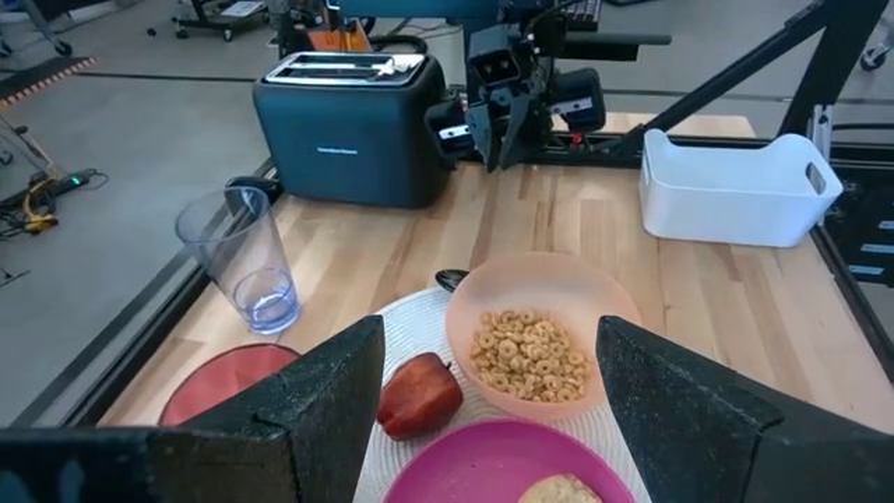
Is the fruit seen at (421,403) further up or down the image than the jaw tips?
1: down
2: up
1
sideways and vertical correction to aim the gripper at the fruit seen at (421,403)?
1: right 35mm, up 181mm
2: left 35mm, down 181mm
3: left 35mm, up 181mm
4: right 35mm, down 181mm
2
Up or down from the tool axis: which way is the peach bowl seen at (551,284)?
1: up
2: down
2
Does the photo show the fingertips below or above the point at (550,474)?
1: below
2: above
2
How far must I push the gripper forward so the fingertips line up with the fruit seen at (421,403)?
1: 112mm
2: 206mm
2
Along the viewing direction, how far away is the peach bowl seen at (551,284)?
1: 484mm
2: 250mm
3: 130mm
1
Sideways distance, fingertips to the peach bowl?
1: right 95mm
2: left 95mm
1
